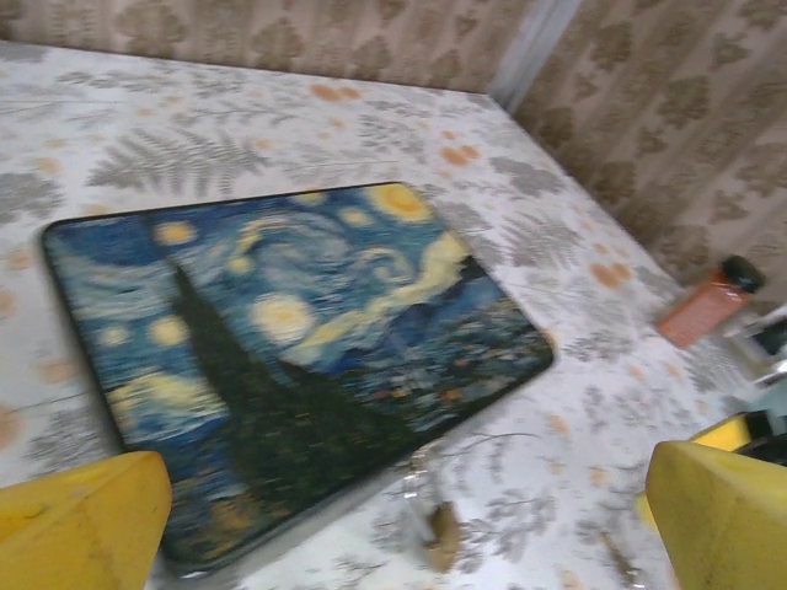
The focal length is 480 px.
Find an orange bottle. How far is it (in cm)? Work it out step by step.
Pixel: (726, 291)
Endpoints: (672, 342), (752, 266)
Apparent size = sqrt((752 - 672)**2 + (342 - 266)**2) = 110 px
Physical size ~ 10.9 cm
Depth = focal length * physical size / apparent size = 480 * 10.9 / 110 = 47.6 cm
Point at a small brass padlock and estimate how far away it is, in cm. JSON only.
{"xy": [435, 525], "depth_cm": 26.9}
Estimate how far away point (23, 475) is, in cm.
22.8
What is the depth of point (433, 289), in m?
0.299
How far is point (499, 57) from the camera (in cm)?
79.3
